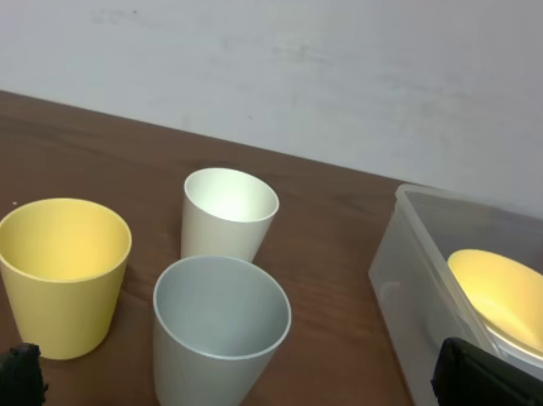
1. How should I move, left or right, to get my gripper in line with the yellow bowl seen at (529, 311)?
right
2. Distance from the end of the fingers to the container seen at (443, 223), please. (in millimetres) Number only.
346
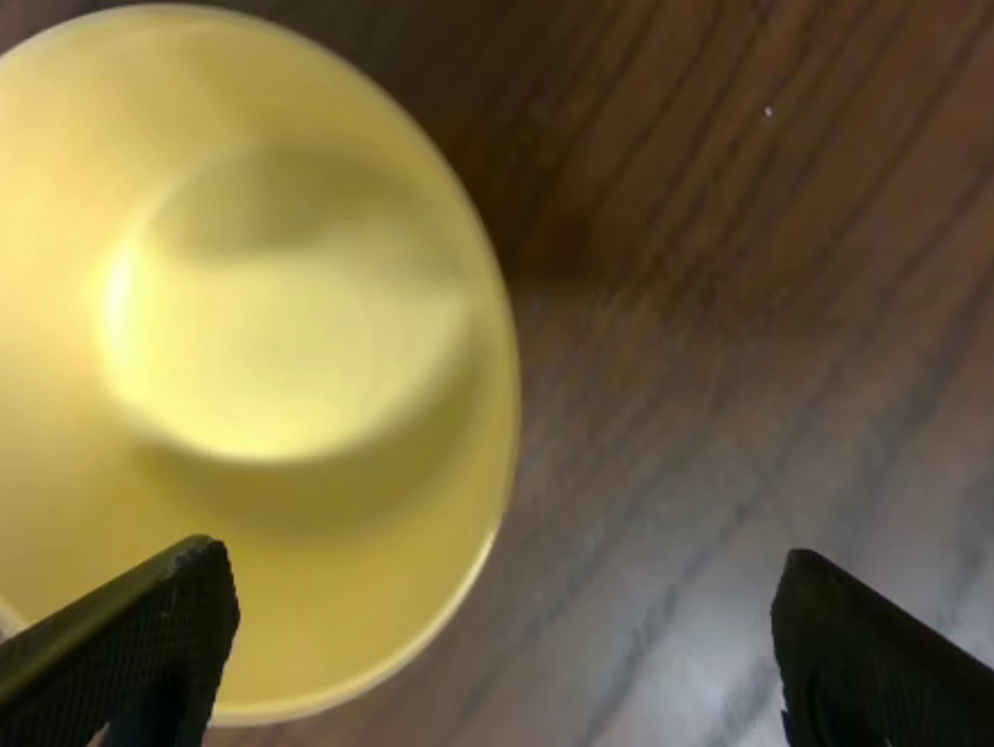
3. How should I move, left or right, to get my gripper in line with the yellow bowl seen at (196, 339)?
left
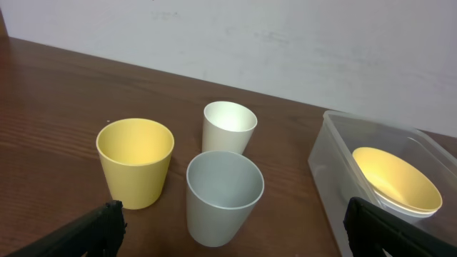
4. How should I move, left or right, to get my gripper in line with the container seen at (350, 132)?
right
